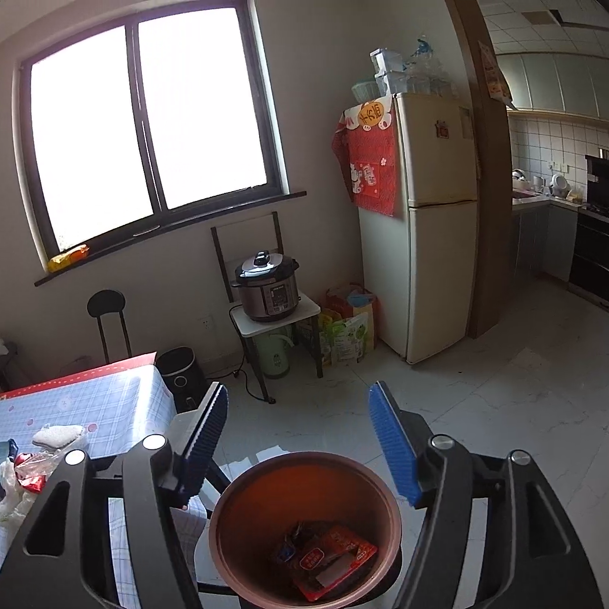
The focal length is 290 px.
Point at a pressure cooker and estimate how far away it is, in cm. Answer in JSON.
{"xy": [264, 280], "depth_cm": 120.5}
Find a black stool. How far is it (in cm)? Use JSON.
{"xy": [108, 301], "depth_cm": 114.2}
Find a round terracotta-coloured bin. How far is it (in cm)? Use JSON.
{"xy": [287, 489], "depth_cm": 40.4}
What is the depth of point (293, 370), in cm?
164.9
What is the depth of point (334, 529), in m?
0.415
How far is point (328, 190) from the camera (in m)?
1.538
